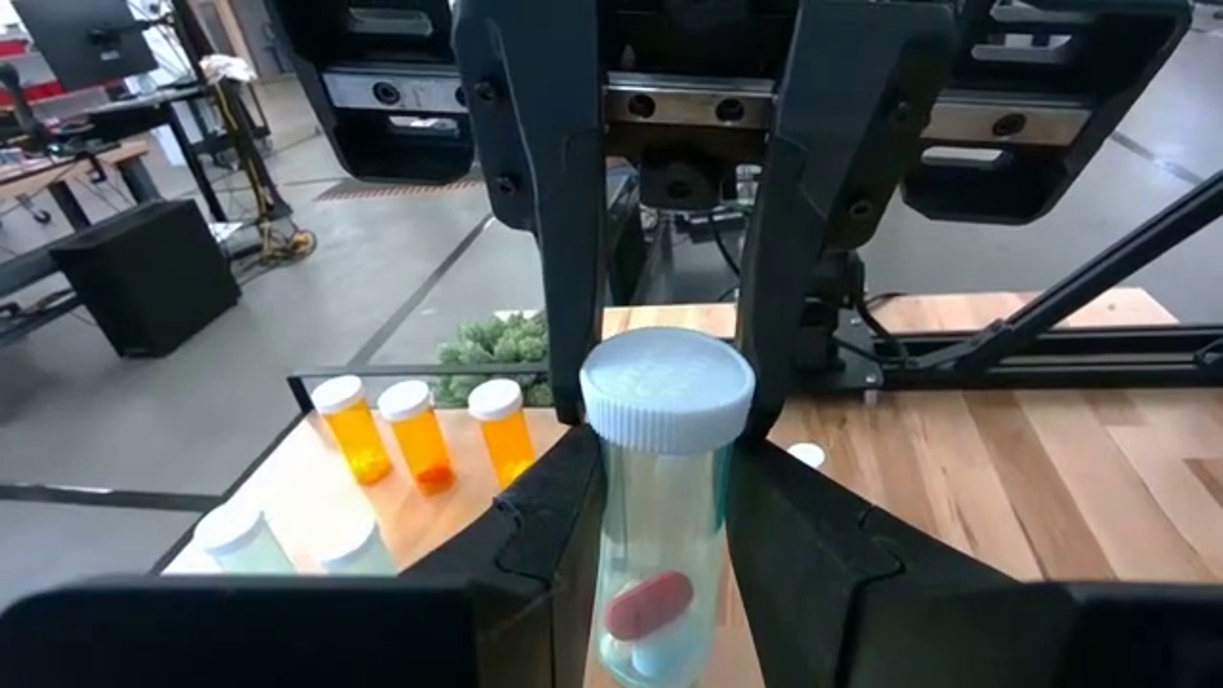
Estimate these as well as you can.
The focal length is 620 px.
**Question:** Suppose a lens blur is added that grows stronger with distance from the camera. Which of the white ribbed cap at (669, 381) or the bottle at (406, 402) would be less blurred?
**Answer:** The white ribbed cap.

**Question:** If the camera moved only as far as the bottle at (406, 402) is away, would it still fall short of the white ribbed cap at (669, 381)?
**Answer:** No.

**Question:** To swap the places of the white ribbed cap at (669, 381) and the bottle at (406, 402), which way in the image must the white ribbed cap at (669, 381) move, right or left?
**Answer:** Left.

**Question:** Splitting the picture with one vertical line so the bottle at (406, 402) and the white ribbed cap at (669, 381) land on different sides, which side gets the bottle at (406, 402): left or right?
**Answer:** Left.

